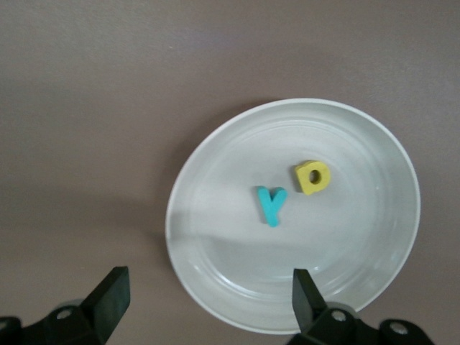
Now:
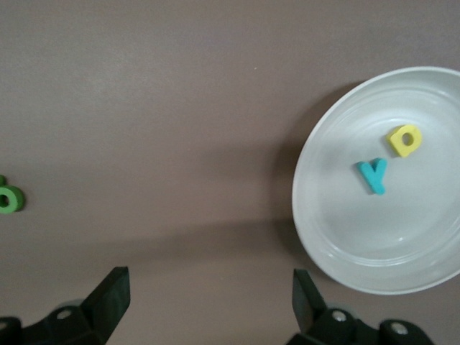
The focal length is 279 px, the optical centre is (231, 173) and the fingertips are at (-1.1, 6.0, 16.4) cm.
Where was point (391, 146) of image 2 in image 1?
[297, 179]
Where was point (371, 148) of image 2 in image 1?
[276, 175]
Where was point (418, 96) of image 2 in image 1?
[339, 136]
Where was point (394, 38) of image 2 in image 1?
[332, 65]
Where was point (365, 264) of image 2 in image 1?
[241, 294]
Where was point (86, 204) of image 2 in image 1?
out of view
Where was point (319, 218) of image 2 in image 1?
[203, 233]
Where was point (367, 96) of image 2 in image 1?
[286, 118]
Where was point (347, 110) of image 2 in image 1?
[261, 126]
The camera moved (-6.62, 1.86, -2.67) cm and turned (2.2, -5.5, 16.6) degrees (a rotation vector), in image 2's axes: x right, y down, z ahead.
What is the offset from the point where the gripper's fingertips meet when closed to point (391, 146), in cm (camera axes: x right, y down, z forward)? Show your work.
In image 1: (297, 179)
Lens distortion: small
With the camera's turn undone = (297, 179) rotated by (-2.2, 5.5, -16.6) degrees = (326, 166)
Parallax in x = 326 − 391 = -65 px
Pixels from centre = 326 − 231 = 95 px
Depth = (focal length × move right − pixels from centre × move ahead) / parallax = (279 × (-6.62) − 95 × (-2.67)) / (-65) = (-1846.98 − (-253.65)) / (-65) = -1593.33 / (-65) = 24.5 cm
Right of the camera = (x − centre x) × depth / focal length = (391 − 231) × 24.5 / 279 = 14.1 cm
Down from the camera = (y − centre y) × depth / focal length = (146 − 173) × 24.5 / 279 = -2.4 cm
From the fingertips = (right, down, depth) − fingertips = (14.1, -2.4, 24.5) − (-1.1, 6.0, 16.4) = (15.2, -8.4, 8.1) cm
Between the fingers? no
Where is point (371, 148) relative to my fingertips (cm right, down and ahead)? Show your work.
In image 1: (276, 175)
Lens distortion: small
With the camera's turn undone = (276, 175) rotated by (-2.2, 5.5, -16.6) degrees = (304, 169)
Parallax in x = 304 − 371 = -67 px
Pixels from centre = 304 − 231 = 73 px
Depth = (focal length × move right − pixels from centre × move ahead) / parallax = (279 × (-6.62) − 73 × (-2.67)) / (-67) = (-1846.98 − (-194.91)) / (-67) = -1652.07 / (-67) = 24.7 cm
Right of the camera = (x − centre x) × depth / focal length = (371 − 231) × 24.7 / 279 = 12.4 cm
Down from the camera = (y − centre y) × depth / focal length = (148 − 173) × 24.7 / 279 = -2.2 cm
From the fingertips = (right, down, depth) − fingertips = (12.4, -2.2, 24.7) − (-1.1, 6.0, 16.4) = (13.5, -8.2, 8.3) cm
Between the fingers? no
